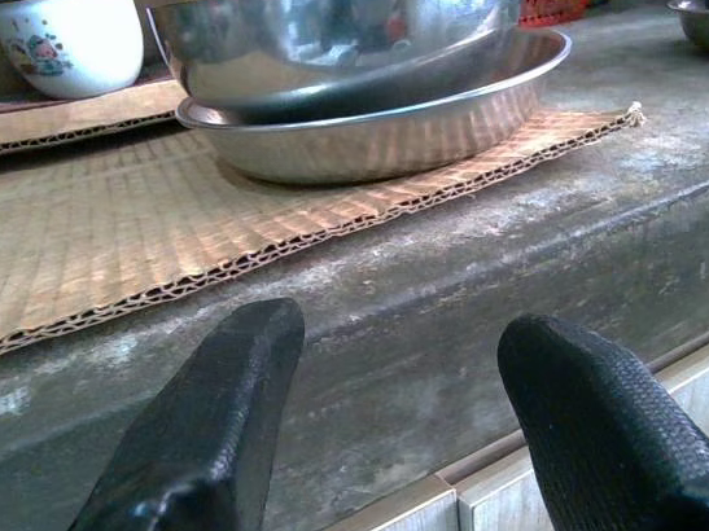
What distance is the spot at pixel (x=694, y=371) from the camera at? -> Close to 22.0 centimeters.
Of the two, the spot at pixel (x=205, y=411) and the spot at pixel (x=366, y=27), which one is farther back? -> I think the spot at pixel (x=366, y=27).
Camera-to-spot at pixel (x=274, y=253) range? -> It's roughly 15.2 centimeters from the lens.
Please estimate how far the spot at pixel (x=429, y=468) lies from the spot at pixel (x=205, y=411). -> The distance is about 13.1 centimeters.
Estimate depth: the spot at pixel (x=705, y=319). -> It's 20.9 centimeters away.
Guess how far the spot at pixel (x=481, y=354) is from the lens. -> Depth: 16.2 centimeters.
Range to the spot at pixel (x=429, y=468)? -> That's 17.6 centimeters.
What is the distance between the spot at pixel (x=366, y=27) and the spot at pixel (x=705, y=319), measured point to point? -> Looks like 17.5 centimeters.
